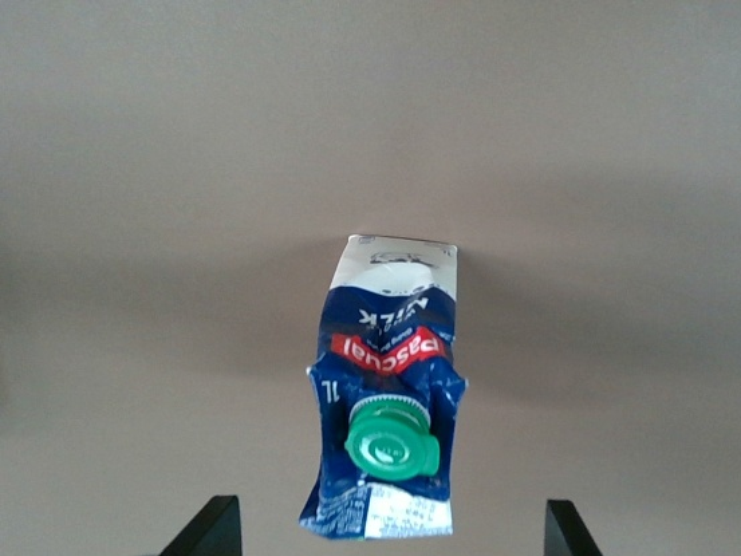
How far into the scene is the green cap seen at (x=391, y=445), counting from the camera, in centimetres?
About 19.4 centimetres
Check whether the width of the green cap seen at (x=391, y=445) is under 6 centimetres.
Yes
